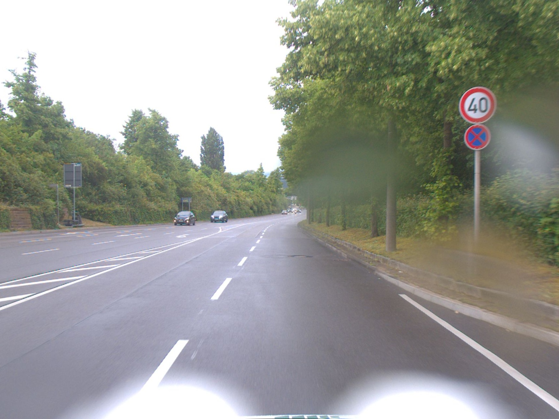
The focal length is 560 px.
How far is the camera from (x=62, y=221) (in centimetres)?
4110

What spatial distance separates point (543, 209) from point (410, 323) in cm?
351

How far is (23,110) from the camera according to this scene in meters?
41.0

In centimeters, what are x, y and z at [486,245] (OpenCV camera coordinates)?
(455, 76, 1231)

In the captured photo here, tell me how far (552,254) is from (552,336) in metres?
3.47

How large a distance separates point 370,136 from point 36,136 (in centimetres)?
2979

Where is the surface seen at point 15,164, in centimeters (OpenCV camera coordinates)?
(-1651, -266, 3563)

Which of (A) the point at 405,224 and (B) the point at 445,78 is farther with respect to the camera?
(A) the point at 405,224

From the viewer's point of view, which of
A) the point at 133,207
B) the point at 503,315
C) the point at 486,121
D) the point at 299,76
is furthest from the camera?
the point at 133,207

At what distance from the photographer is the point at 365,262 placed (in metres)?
15.4

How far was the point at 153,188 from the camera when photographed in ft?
203

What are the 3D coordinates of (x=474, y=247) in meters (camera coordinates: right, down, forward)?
(4.47, 0.82, 12.83)

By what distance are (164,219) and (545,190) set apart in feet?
182

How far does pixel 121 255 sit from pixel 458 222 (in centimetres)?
1084

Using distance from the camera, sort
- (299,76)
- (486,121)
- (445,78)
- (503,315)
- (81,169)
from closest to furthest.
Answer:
(503,315) < (486,121) < (445,78) < (299,76) < (81,169)

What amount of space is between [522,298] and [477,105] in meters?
3.45

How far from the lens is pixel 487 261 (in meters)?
10.8

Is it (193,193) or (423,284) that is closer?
(423,284)

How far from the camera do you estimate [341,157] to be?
83.0 ft

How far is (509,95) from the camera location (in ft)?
37.5

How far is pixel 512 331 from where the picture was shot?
6.97 m

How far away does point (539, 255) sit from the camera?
393 inches

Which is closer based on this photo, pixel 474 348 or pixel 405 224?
pixel 474 348
